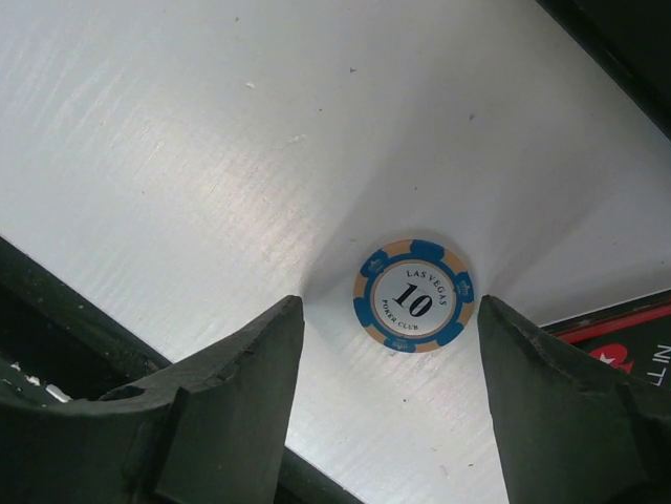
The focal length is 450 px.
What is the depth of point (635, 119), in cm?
13.1
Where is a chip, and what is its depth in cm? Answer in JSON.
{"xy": [415, 296], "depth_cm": 15.3}
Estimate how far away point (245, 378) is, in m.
0.088
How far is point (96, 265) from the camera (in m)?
0.157
